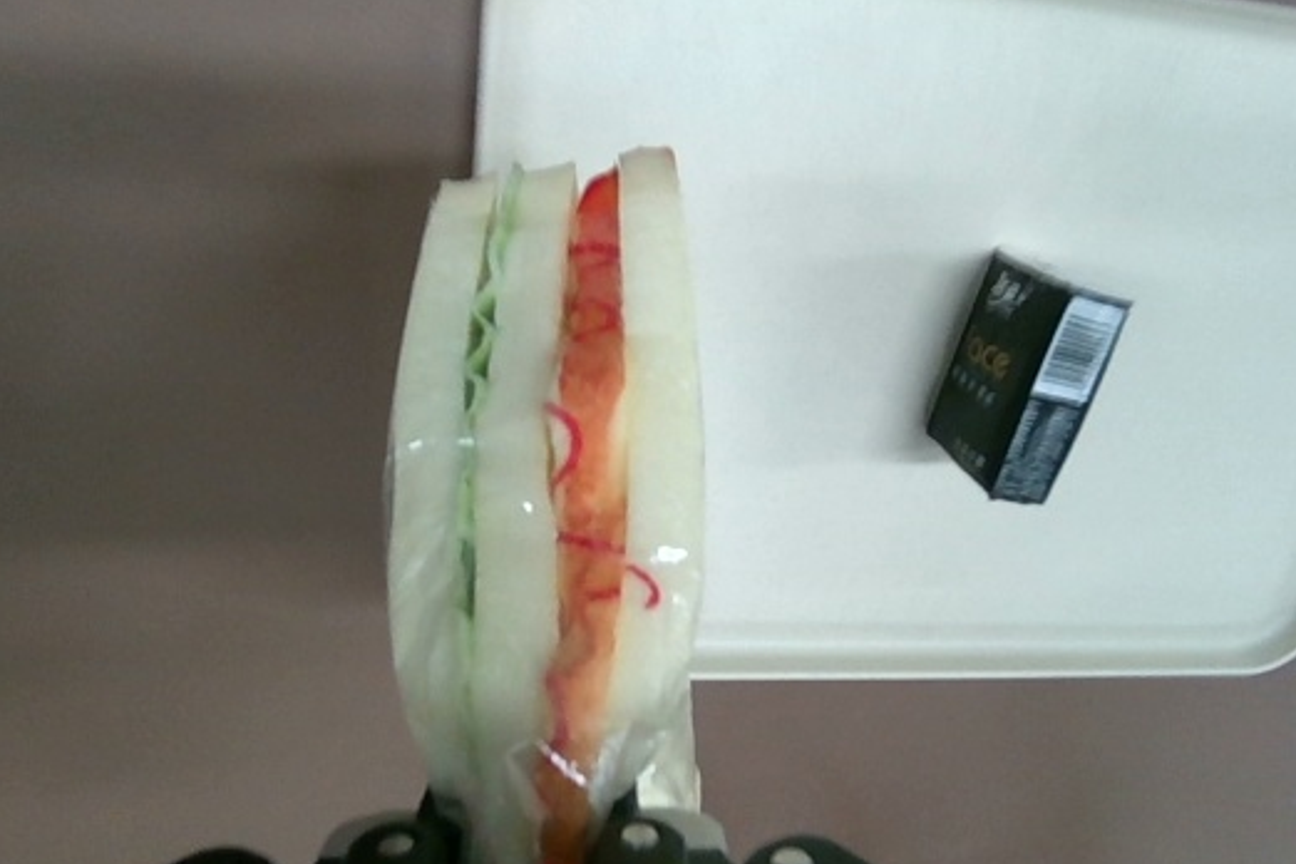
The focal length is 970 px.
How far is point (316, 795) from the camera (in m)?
0.381
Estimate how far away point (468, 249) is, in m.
0.156
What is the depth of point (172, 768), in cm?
36.5
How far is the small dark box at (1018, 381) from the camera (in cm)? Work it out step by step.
Real size ≈ 7.0 cm
Opposite edges: (976, 483), (1060, 282)
Apparent size = sqrt((1060 - 976)^2 + (483 - 282)^2) = 218 px
Depth = focal length * real size / apparent size = 970 * 7.0 / 218 = 31.1 cm
